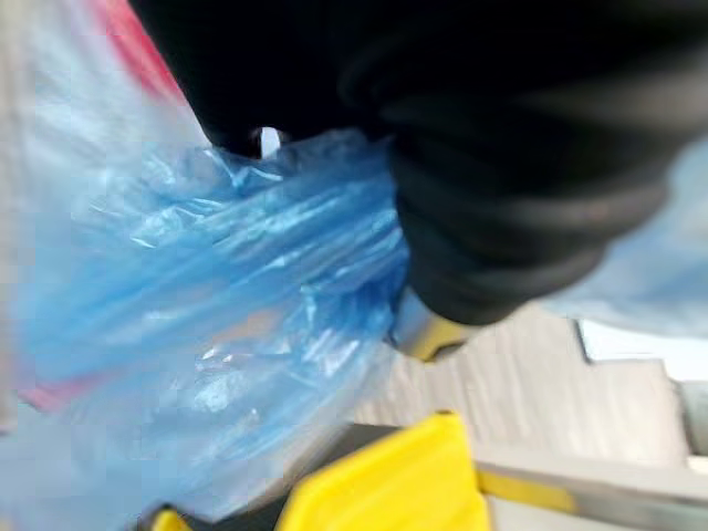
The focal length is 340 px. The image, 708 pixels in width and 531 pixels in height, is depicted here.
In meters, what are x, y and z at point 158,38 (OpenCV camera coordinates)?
(-0.042, -0.051, 0.072)

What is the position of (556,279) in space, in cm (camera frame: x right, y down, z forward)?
(3.7, -0.1, 6.5)

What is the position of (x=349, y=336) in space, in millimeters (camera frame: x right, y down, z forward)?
(-4, 16, 105)

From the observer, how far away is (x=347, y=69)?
0.058m

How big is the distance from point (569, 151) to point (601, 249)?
0.076ft

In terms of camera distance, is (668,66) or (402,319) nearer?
(668,66)

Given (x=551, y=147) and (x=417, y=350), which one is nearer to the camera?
(x=551, y=147)

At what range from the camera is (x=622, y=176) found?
5.1 cm

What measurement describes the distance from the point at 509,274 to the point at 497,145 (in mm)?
25

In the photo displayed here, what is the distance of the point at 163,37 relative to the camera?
7.1 centimetres

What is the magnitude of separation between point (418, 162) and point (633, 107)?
0.099 ft

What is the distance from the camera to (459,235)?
0.063 meters

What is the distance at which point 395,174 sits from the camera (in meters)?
0.070

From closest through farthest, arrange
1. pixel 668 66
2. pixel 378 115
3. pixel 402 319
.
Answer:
1. pixel 668 66
2. pixel 378 115
3. pixel 402 319

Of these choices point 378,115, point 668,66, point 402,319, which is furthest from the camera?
point 402,319

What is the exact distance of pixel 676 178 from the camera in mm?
101

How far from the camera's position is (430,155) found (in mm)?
59

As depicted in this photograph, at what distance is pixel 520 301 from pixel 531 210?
24 mm

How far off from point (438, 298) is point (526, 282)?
2.0 cm

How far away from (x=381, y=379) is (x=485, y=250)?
71 mm

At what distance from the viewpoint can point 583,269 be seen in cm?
6.4

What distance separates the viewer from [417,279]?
0.268 feet

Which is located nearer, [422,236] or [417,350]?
[422,236]
